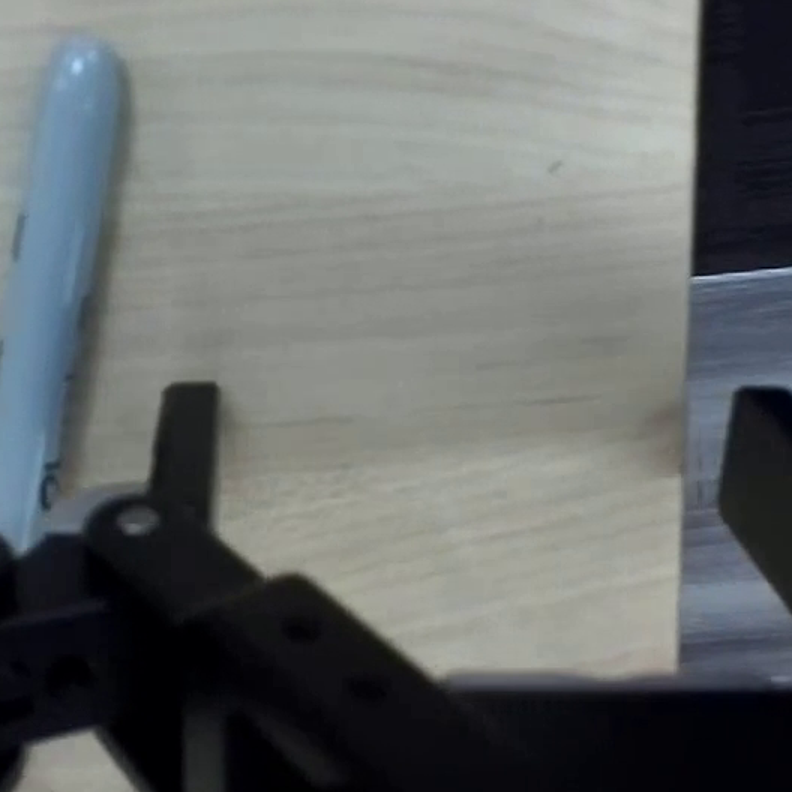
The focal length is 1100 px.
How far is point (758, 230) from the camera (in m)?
1.090
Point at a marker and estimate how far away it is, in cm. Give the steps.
Location: (83, 89)
Endpoints: (6, 286), (88, 300)
Size in pixels = sqrt((88 - 6)**2 + (300 - 286)**2) = 83 px
Actual size ~ 1.1 cm
Depth = focal length * actual size / size in pixels = 1100 * 1.1 / 83 = 14.6 cm
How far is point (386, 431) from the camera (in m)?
0.171
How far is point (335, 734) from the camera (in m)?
0.081
